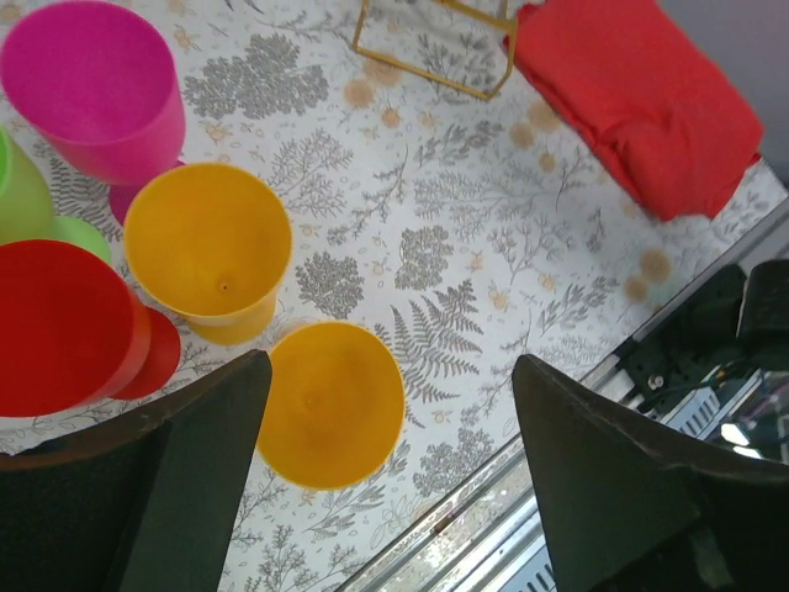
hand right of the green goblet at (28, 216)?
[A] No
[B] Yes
B

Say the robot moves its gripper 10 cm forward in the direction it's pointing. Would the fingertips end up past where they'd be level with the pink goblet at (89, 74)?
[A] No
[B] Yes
A

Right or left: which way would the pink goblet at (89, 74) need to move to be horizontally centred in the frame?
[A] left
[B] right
B

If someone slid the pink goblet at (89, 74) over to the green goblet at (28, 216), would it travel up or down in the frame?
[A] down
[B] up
A

